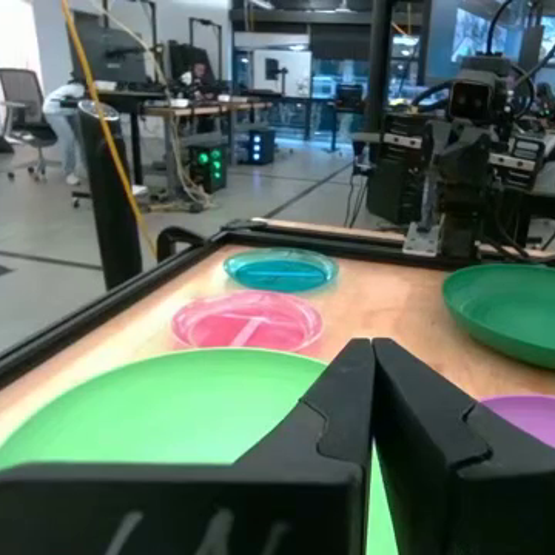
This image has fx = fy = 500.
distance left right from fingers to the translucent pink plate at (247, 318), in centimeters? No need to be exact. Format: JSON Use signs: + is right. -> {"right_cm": -10}
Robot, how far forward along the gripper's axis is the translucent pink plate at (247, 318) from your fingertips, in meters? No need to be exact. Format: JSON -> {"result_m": 0.40}
